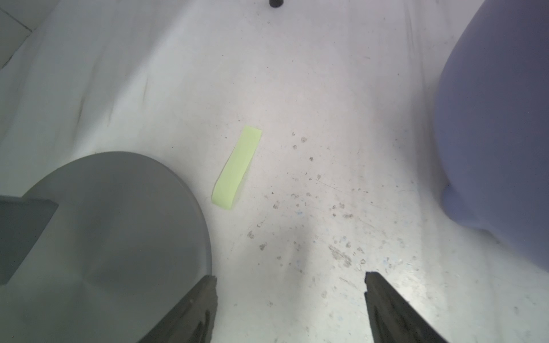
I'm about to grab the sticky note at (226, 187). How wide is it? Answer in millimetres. 19 mm
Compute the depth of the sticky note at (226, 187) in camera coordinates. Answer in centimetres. 16.7 cm
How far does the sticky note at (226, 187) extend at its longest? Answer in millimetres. 73 mm
